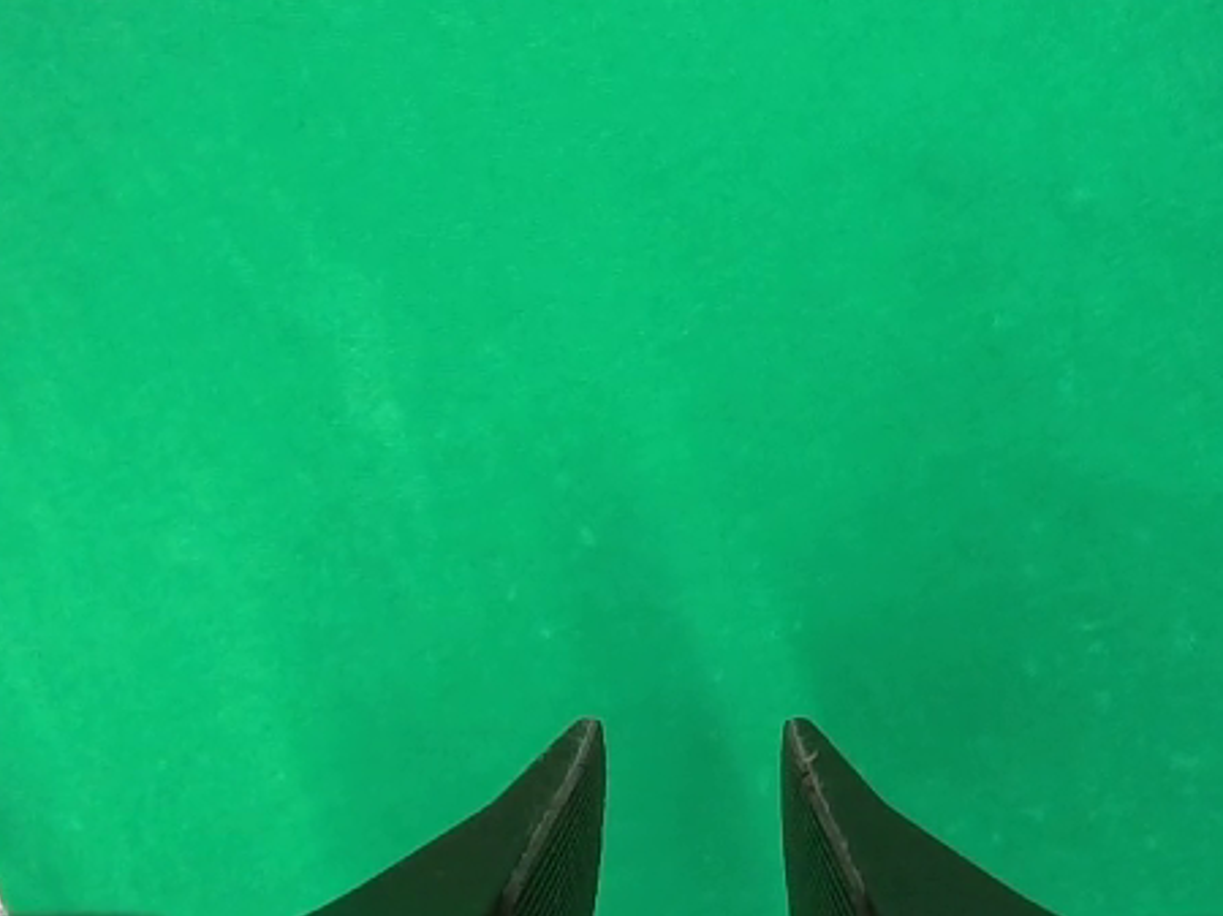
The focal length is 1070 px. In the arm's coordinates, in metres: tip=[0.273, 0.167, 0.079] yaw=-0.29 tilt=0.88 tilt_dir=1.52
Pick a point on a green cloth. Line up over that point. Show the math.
Green cloth: pixel (387, 357)
Spot straight below the gripper: (784, 695)
Error right in the picture ~ -0.089 m
Error up in the picture ~ 0.071 m
Picture right, in the arm's axes = (cos(yaw), sin(yaw)) = (cos(-0.29), sin(-0.29)) = (0.958, -0.286)
Picture up, in the arm's axes = (-sin(yaw), cos(yaw)) = (0.286, 0.958)
Move = error right * picture right + error up * picture up = -0.089 * (0.958, -0.286) + 0.071 * (0.286, 0.958) = (-0.065, 0.093) m
Goal = tip + move = (0.273, 0.167) + (-0.065, 0.093) = (0.208, 0.260) m
Length of the move = sqrt((-0.065)**2 + 0.093**2) = 0.113 m
Lined up already (within 0.02 m)? 0.113 >= 0.02, so no
